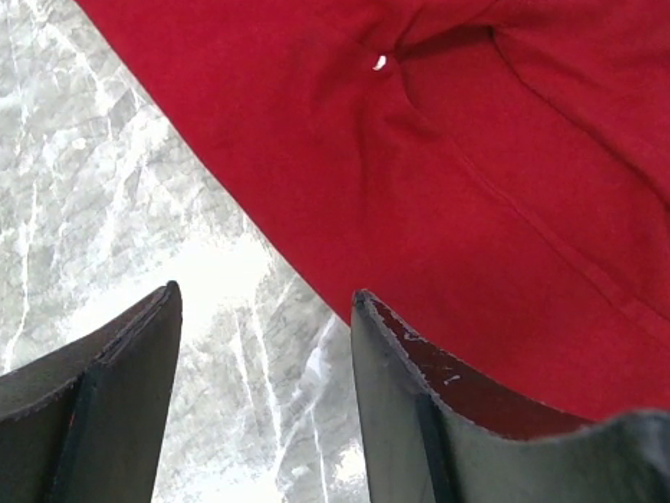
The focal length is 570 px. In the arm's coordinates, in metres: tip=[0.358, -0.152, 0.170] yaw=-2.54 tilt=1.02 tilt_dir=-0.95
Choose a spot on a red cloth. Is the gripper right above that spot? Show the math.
Red cloth: at (466, 102)
Going straight down, the gripper lands at: (286, 308)
Error right in the image ~ 0.096 m
Error up in the image ~ 0.111 m
Image right, in the arm's axes = (cos(yaw), sin(yaw)) = (cos(-2.54), sin(-2.54)) = (-0.824, -0.566)
Image up, in the arm's axes = (-sin(yaw), cos(yaw)) = (0.566, -0.824)
Move = error right * image right + error up * image up = 0.096 * (-0.824, -0.566) + 0.111 * (0.566, -0.824) = (-0.016, -0.146) m
New position = tip + move = (0.358, -0.152) + (-0.016, -0.146) = (0.342, -0.298) m
Distance to move = sqrt((-0.016)**2 + (-0.146)**2) = 0.147 m
Lined up (within 0.02 m)? 0.147 >= 0.02, so no
